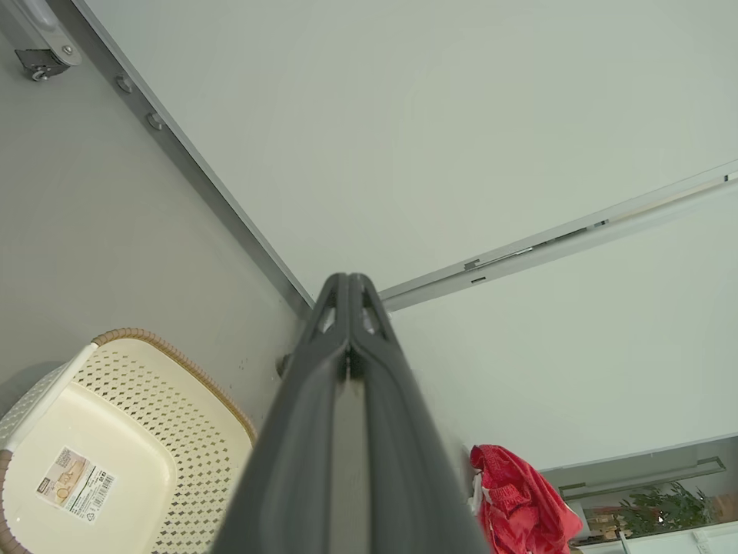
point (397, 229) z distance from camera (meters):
0.838
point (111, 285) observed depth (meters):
0.554
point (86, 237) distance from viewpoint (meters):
0.538
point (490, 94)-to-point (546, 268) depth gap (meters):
0.222
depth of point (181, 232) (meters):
0.725
